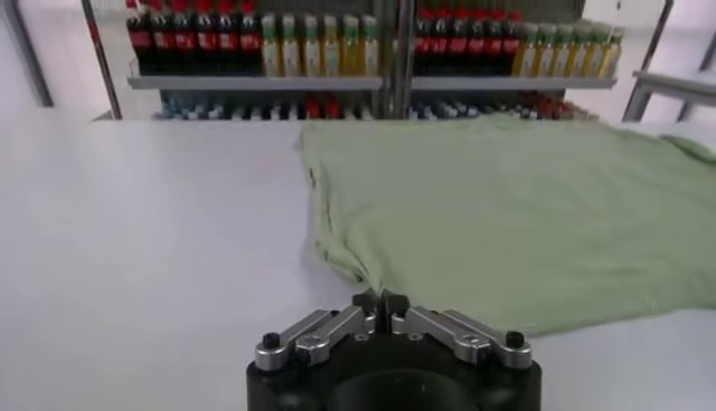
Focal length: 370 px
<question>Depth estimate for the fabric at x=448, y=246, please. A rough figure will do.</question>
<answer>13 inches</answer>
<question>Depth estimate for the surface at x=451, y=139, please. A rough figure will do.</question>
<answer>23 inches</answer>
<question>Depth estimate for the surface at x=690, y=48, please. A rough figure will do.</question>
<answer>84 inches</answer>
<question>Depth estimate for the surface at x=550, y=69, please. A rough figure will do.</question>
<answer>58 inches</answer>
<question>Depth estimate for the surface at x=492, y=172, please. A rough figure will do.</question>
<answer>19 inches</answer>
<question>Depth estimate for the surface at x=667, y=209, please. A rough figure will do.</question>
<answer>16 inches</answer>
